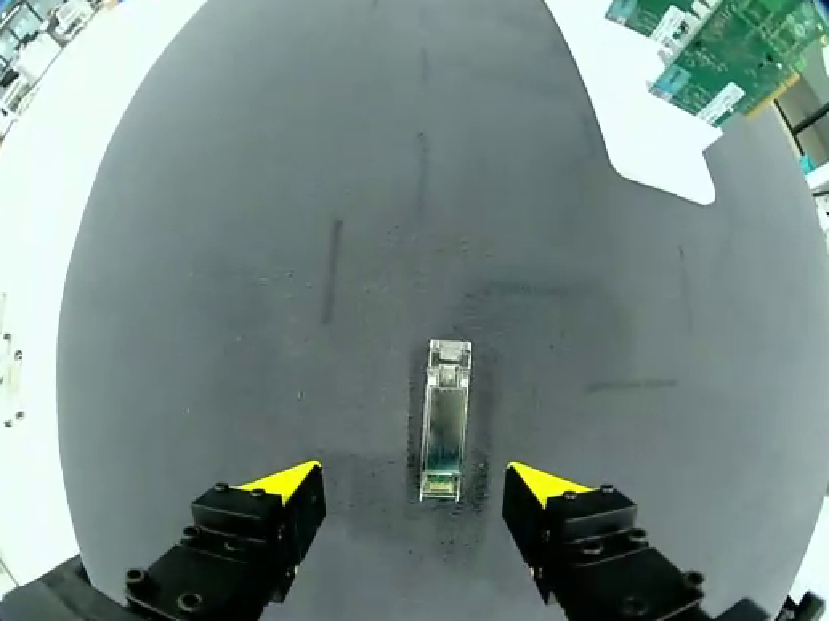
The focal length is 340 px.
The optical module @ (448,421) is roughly 15 millimeters across.
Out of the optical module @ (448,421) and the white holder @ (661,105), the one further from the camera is the white holder.
